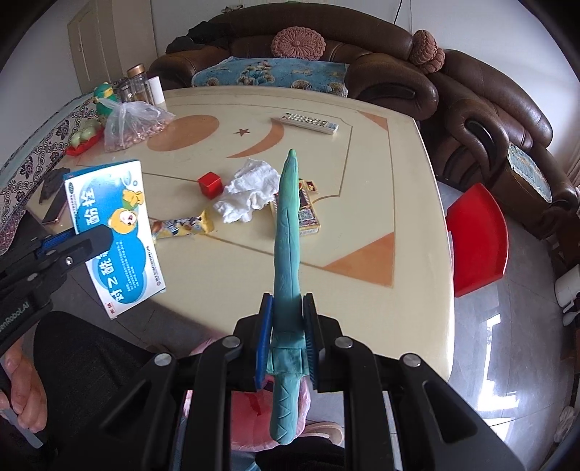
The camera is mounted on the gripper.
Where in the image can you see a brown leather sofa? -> (398, 72)
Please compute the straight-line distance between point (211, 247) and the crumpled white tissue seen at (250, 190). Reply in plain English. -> Roughly 97 mm in a straight line.
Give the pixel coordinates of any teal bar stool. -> I don't see the teal bar stool anywhere in the frame.
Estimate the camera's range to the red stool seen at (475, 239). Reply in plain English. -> Somewhere near 394 mm.
